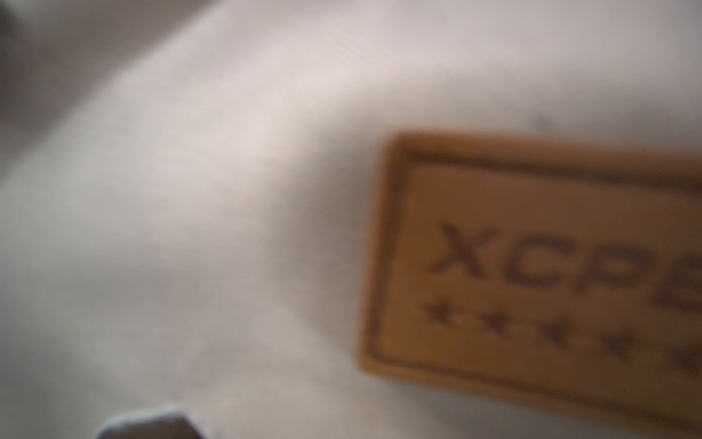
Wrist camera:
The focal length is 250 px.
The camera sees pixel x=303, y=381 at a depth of 6cm.
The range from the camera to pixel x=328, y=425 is 7cm.
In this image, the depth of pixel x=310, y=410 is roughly 7cm.
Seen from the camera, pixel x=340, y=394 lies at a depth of 7cm.
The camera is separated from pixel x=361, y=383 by 6cm.
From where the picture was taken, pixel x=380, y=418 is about 7cm away.
